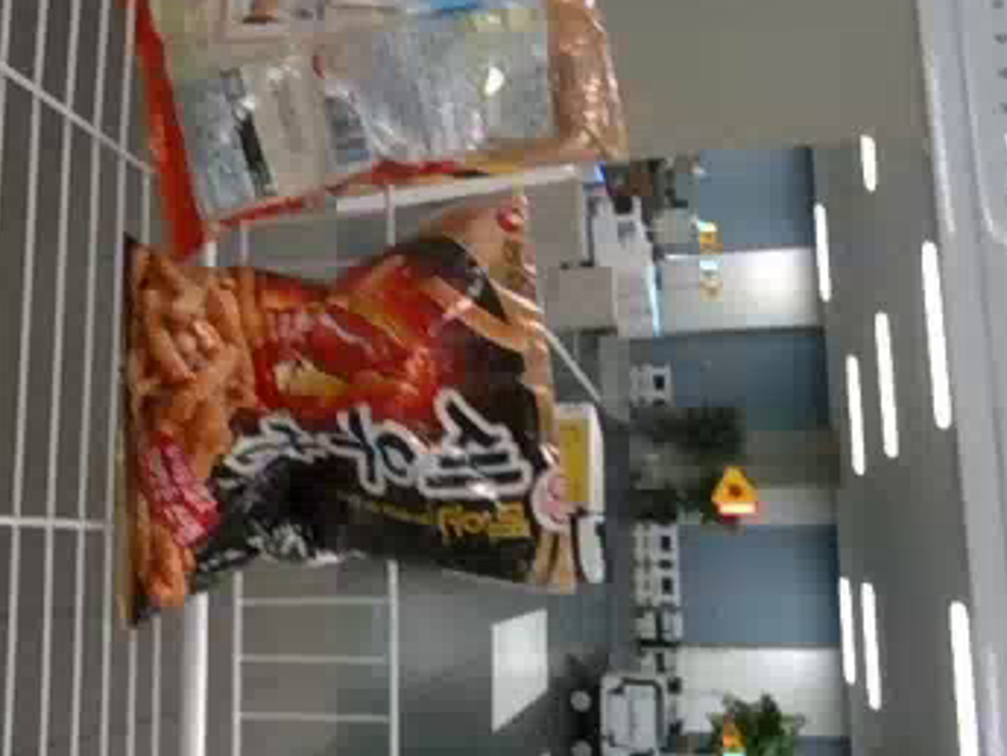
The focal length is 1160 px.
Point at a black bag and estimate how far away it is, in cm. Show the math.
Location: (343, 405)
Endpoints: (124, 425), (552, 390)
Size in pixels = √((552 - 124)² + (425 - 390)²) = 429 px
Real size ≈ 17.7 cm
Distance = focal length × real size / size in pixels = 1160 × 17.7 / 429 = 47.9 cm
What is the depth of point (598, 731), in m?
7.731
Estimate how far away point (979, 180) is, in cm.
49.0
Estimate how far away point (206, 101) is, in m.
0.509
